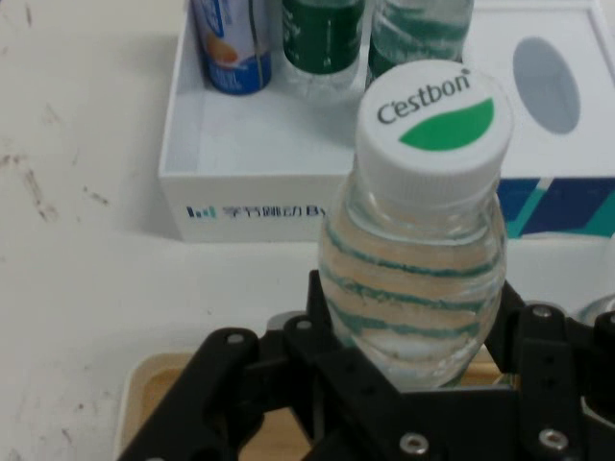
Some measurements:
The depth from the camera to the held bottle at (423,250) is 0.14 meters.
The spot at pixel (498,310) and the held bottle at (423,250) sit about 0.04 meters from each other.
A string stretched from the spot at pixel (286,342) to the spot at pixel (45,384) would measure 0.28 meters.
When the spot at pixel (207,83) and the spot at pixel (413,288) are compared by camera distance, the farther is the spot at pixel (207,83).
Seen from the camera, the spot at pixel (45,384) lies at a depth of 0.36 meters.
